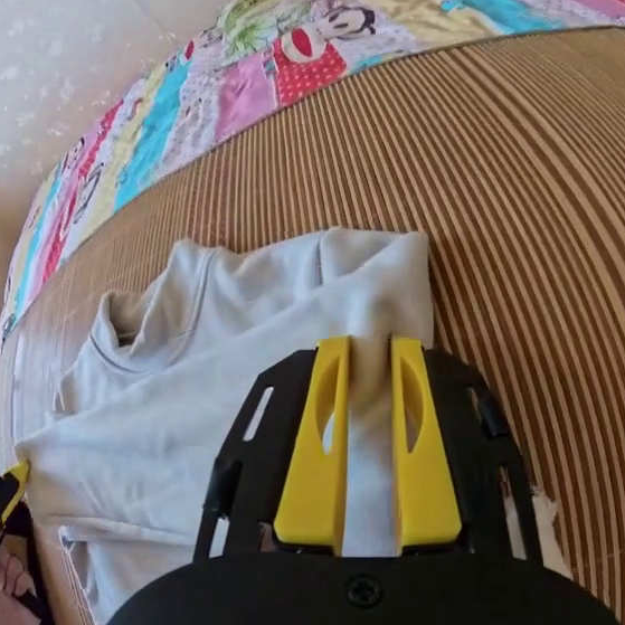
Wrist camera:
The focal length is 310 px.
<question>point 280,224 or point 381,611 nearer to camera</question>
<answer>point 381,611</answer>
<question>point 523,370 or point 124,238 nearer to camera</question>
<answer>point 523,370</answer>
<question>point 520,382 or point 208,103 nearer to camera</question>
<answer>point 520,382</answer>
